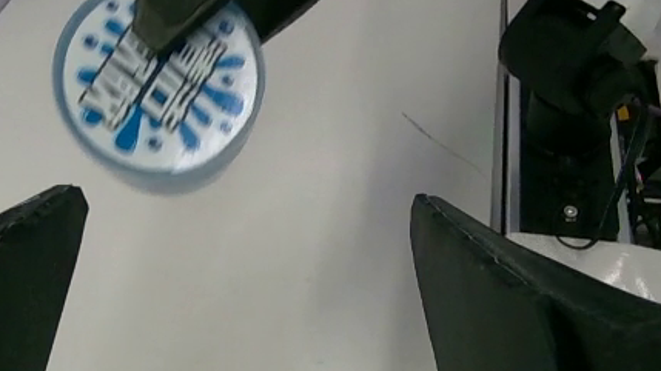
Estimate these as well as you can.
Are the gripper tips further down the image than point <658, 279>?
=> No.
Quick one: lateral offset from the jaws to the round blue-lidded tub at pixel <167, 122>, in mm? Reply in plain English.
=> The left-right offset of the round blue-lidded tub at pixel <167, 122> with respect to the end effector is 24 mm to the left.
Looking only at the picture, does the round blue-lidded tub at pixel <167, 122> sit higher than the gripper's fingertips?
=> Yes.
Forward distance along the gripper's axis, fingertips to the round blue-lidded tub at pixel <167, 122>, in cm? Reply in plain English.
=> Only counting the approach direction, the round blue-lidded tub at pixel <167, 122> is forward of the fingertip plane by 3.5 cm.
